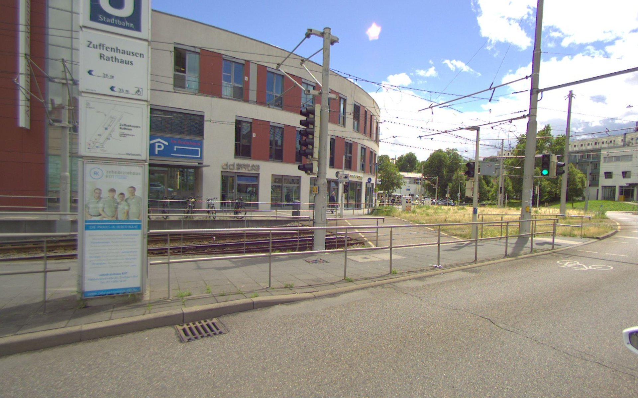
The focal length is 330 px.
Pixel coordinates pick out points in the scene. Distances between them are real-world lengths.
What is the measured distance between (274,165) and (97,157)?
864 inches

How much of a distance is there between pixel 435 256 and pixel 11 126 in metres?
21.6

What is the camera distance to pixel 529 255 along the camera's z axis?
866 cm

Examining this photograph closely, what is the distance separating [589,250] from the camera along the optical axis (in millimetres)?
9675

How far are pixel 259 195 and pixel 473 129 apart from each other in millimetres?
16950

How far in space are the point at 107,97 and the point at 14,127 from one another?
1884 cm

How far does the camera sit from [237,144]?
2433 centimetres

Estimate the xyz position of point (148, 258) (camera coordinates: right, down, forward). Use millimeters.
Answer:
(-3731, 1185, 7044)

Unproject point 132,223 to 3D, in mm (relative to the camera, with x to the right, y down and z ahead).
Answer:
(-2479, 272, 4280)

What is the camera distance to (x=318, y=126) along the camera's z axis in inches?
353

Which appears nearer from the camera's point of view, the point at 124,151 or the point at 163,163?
the point at 124,151

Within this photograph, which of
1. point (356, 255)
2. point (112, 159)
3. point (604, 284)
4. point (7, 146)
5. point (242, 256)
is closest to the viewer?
point (112, 159)

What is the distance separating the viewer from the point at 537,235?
41.8 ft

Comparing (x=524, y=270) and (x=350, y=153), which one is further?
(x=350, y=153)

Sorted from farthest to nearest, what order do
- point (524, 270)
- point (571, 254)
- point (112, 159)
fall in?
1. point (571, 254)
2. point (524, 270)
3. point (112, 159)

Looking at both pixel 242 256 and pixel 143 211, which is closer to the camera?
pixel 143 211

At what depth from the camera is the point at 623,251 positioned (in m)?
9.73

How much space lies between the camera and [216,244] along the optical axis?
11150 mm

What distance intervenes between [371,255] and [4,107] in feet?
66.9

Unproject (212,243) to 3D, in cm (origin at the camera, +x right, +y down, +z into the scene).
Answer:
(-371, 139, 1109)

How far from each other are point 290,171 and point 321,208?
60.2ft

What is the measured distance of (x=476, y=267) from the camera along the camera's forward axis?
714cm

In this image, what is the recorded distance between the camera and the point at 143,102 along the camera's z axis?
4311mm
